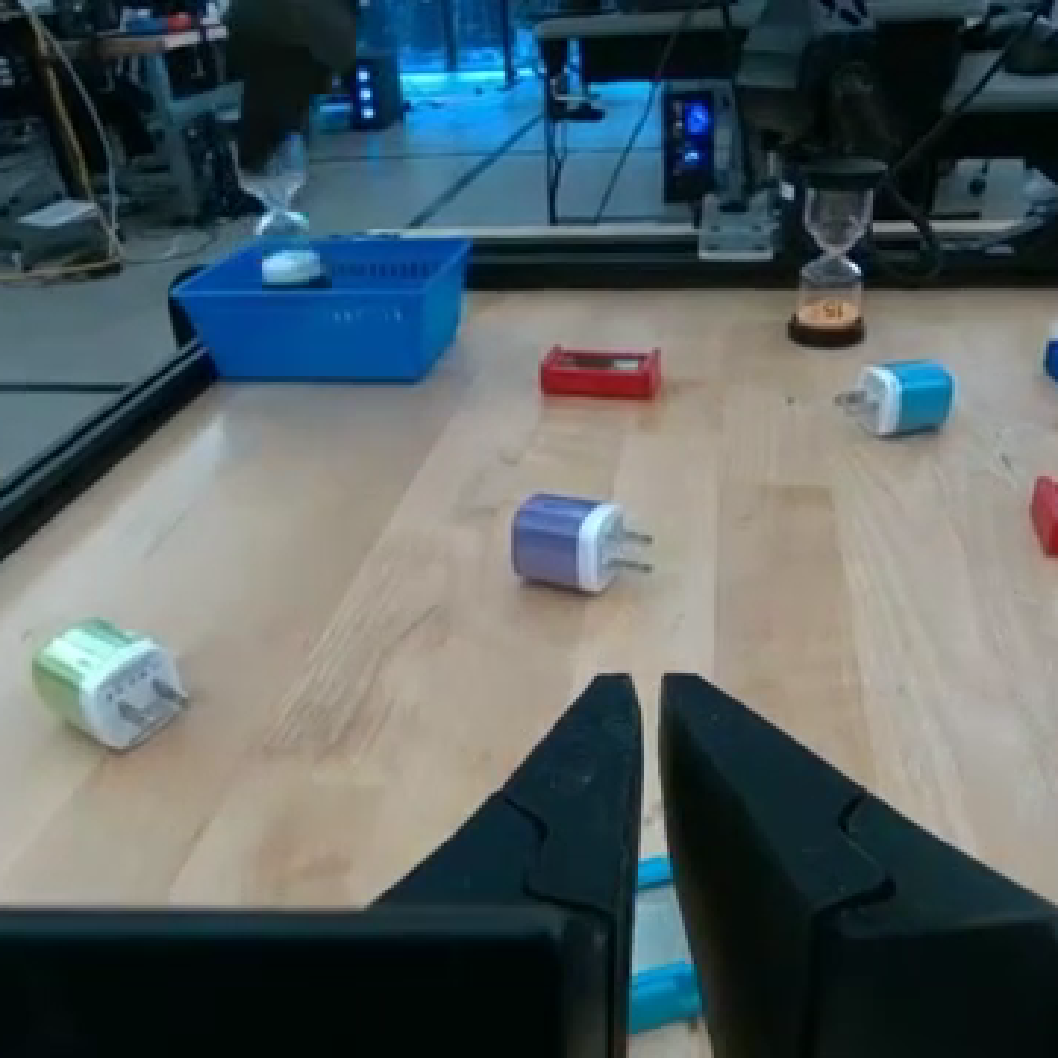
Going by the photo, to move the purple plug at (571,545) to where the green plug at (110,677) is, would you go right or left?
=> left
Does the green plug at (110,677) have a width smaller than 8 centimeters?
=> Yes
